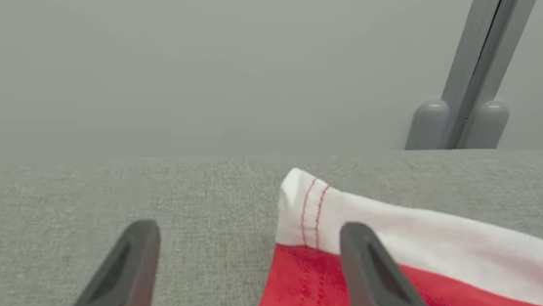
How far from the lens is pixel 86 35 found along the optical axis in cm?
47.9

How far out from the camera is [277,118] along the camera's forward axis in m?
0.546

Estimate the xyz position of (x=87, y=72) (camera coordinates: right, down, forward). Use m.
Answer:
(-0.190, -0.083, 0.502)

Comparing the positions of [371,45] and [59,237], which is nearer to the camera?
[59,237]

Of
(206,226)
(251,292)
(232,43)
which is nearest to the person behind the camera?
(251,292)

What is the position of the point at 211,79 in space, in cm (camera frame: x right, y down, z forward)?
(-6.3, -7.8, 51.5)

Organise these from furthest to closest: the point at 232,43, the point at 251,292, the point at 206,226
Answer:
the point at 232,43
the point at 206,226
the point at 251,292

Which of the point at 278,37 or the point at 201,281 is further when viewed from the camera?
the point at 278,37

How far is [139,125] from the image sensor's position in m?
0.543

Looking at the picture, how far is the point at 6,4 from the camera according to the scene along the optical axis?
0.456m

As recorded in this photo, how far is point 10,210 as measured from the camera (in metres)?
0.206

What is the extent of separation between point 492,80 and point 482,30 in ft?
0.208

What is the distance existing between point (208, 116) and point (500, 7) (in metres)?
0.324

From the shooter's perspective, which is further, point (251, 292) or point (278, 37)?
point (278, 37)

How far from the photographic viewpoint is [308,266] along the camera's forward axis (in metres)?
0.177

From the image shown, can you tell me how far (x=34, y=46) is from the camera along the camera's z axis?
1.579ft

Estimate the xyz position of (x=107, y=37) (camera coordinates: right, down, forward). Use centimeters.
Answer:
(-16.1, -11.4, 48.1)

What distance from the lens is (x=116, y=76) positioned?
507 millimetres

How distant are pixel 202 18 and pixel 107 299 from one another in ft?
1.406

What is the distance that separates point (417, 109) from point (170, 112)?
27.8 centimetres

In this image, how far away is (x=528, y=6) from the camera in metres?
0.499

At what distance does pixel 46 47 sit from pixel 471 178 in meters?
0.422

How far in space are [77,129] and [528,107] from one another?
0.520 meters
